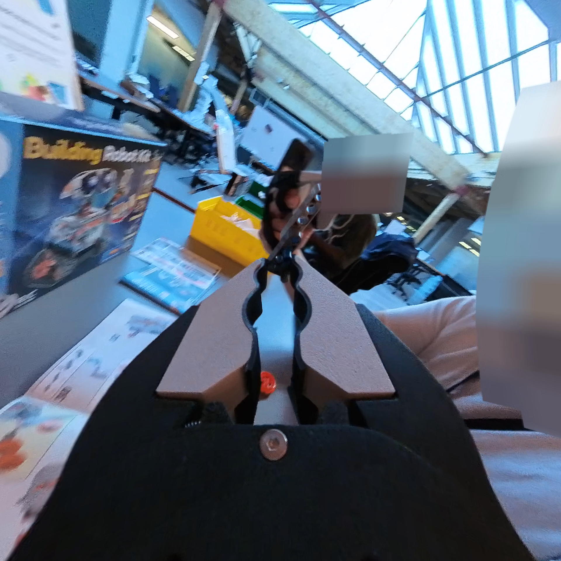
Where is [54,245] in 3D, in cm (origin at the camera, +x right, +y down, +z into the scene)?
(-27.4, -4.2, 28.6)

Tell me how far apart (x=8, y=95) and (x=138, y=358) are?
1.004 feet

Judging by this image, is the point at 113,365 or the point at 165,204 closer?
the point at 113,365

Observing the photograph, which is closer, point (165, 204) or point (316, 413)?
point (316, 413)

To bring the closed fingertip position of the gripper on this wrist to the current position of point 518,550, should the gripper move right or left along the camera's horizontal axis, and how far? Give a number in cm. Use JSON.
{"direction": "right", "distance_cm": 4.1}

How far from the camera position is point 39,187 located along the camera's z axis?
0.746 feet

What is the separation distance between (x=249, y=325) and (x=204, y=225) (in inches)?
25.58

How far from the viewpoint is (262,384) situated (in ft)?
1.262

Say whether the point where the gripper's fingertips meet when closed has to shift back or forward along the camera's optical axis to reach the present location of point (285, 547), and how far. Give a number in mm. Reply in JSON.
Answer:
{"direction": "back", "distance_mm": 115}

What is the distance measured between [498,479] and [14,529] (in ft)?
1.555

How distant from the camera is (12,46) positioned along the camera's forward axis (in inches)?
10.71

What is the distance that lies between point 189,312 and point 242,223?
0.744m

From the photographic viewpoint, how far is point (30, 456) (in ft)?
0.628

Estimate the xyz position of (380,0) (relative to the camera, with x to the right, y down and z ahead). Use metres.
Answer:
(2.122, -5.914, 4.976)

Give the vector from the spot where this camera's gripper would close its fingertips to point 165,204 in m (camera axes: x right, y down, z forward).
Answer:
(-0.381, -0.239, 0.629)

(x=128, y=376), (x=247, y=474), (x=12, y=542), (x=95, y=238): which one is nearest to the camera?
(x=247, y=474)

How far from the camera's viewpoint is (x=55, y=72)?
12.86 inches

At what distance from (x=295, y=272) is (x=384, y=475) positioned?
0.284 ft

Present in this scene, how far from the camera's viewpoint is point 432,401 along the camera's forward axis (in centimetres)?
6.2

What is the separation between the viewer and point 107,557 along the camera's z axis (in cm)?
3.7

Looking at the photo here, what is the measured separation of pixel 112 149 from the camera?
0.963 feet

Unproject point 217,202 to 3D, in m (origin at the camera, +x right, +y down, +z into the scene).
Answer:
(-0.221, -0.274, 0.832)

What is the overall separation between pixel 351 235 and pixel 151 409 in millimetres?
1311

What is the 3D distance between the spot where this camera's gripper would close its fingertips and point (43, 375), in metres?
0.287

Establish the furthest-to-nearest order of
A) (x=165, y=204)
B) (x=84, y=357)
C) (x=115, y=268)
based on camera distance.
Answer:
(x=165, y=204)
(x=115, y=268)
(x=84, y=357)

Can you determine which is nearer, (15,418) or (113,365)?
(15,418)

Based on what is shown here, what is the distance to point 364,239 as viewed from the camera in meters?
1.286
